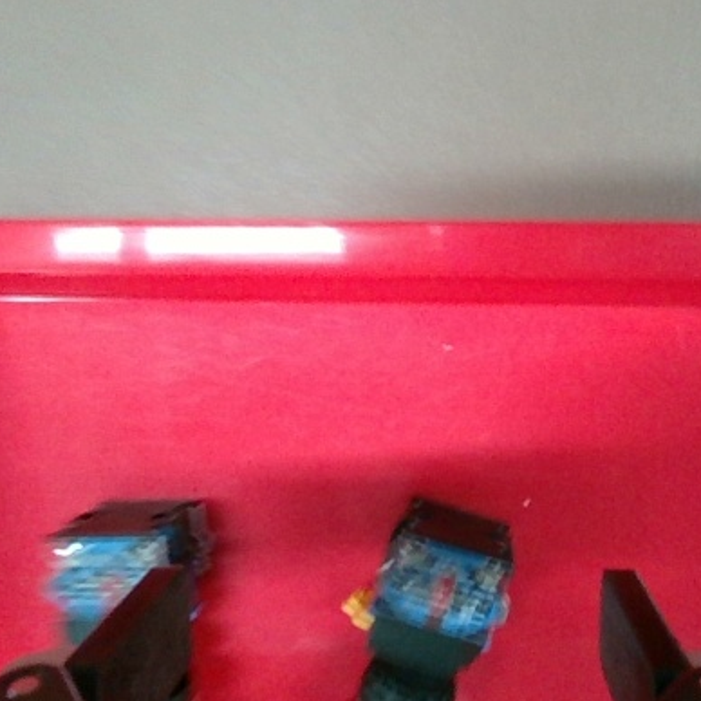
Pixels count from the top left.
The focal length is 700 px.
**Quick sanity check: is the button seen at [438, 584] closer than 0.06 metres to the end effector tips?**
Yes.

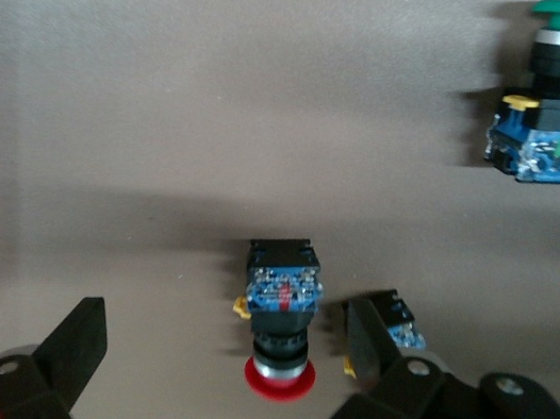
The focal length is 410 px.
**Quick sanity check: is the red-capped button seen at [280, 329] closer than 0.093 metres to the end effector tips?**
Yes.

